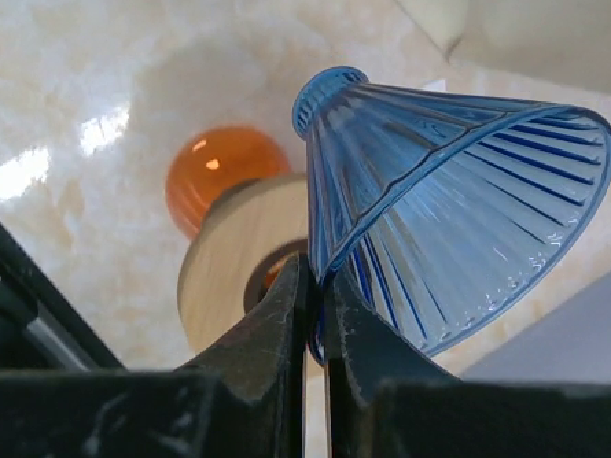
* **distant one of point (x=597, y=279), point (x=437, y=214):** Point (x=597, y=279).
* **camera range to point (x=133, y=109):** 34.0 centimeters.
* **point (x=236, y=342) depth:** 8.9 centimeters.
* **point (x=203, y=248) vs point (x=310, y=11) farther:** Point (x=310, y=11).
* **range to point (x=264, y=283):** 26.2 centimeters.
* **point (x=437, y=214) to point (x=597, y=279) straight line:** 53.1 centimeters.
